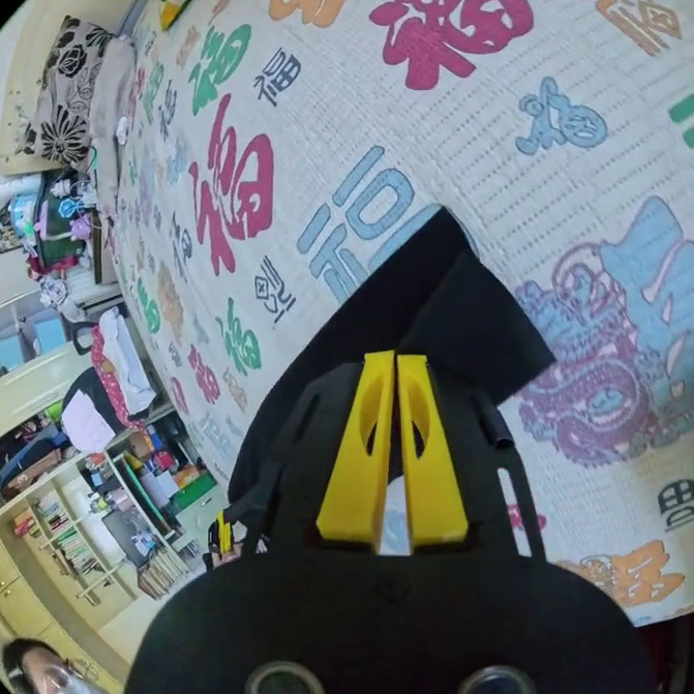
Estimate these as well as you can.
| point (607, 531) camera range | 18.8cm. |
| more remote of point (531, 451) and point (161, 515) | Point (161, 515). |
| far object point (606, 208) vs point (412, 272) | Point (412, 272). |
